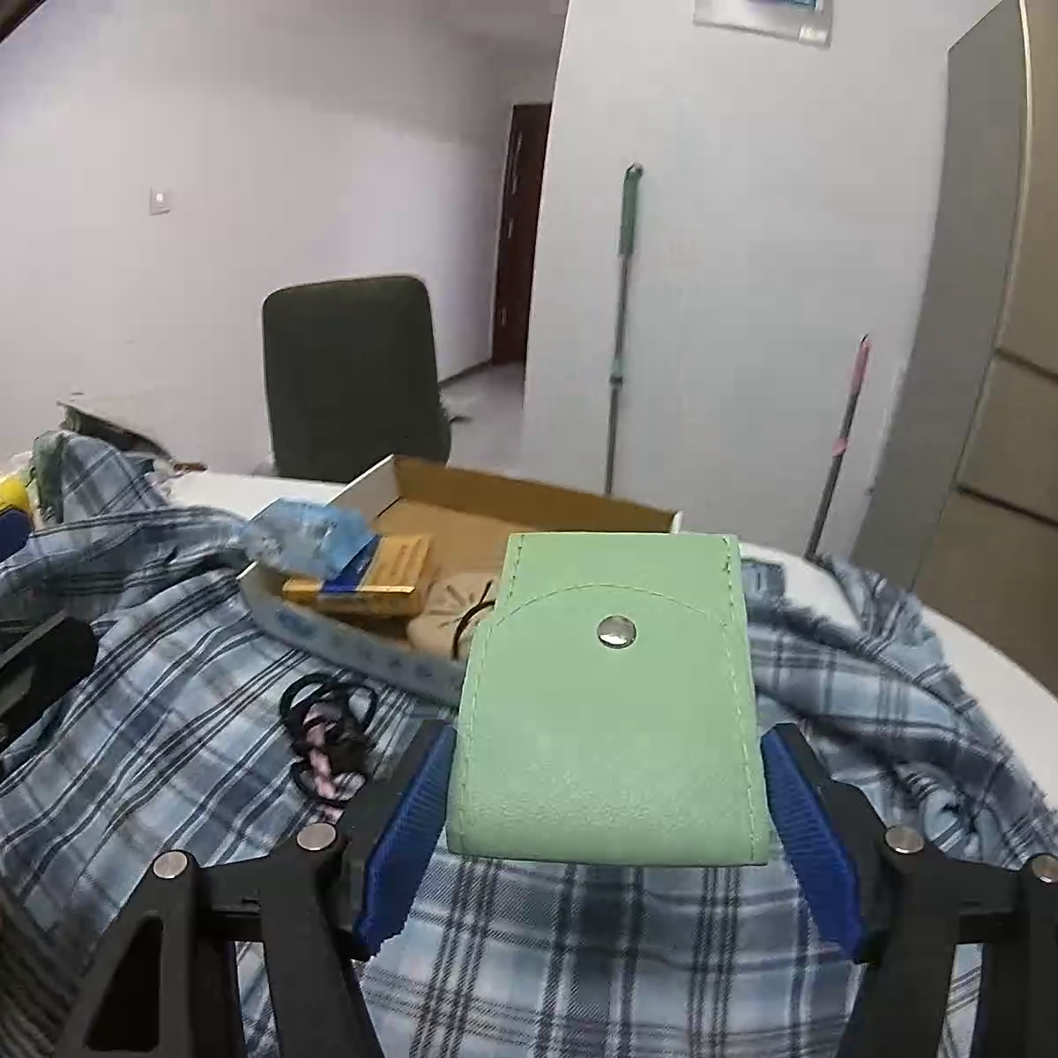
the flat green pouch physical width: 6.9 cm.
farther from viewpoint the flat green pouch vs the plaid shirt: The plaid shirt.
the plaid shirt at (694, 997) → the flat green pouch at (607, 697) length: 14.0 cm.
